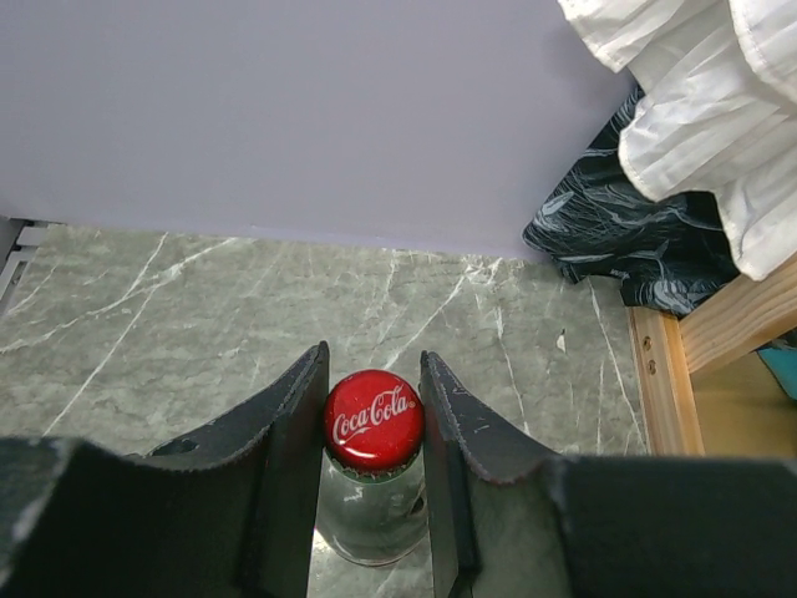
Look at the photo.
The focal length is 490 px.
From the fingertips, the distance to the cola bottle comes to 0.048 m.
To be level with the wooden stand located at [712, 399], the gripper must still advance 0.129 m.
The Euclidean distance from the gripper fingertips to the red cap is 0.030 m.
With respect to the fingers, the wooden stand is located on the right.
